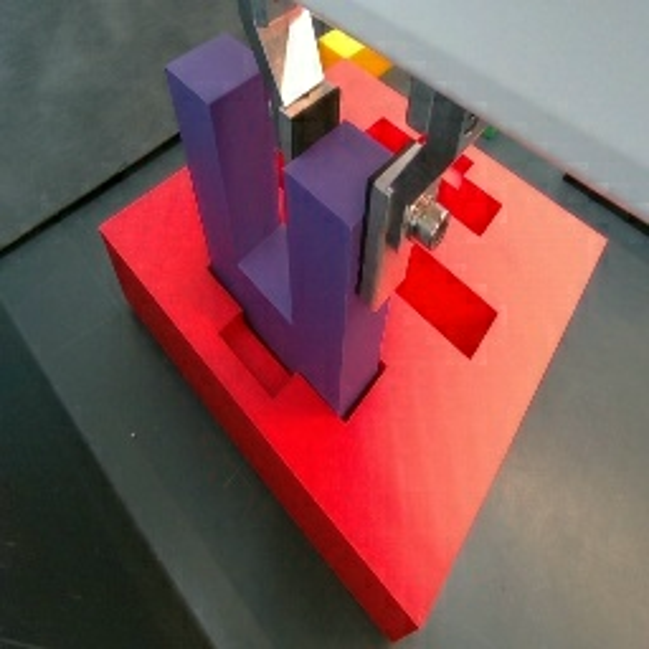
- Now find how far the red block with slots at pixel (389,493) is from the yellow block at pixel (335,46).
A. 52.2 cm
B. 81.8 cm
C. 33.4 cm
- C
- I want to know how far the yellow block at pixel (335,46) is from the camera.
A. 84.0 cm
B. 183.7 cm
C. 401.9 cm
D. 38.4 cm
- D
